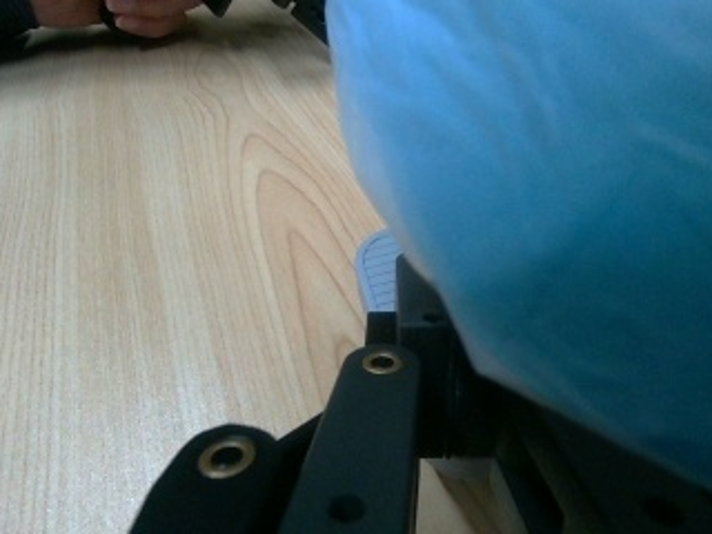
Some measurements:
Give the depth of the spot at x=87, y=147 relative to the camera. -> About 22.0 centimetres from the camera.
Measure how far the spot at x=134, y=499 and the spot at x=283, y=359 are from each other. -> approx 4.9 centimetres
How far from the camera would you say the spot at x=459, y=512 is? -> About 9.3 centimetres.
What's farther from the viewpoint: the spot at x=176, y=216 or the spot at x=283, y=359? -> The spot at x=176, y=216 is further away.
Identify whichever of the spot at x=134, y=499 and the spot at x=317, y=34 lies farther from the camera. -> I'd go with the spot at x=317, y=34.
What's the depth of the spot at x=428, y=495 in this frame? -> I'd estimate 9.4 centimetres.
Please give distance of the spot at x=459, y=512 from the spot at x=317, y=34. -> Approximately 23.0 centimetres.
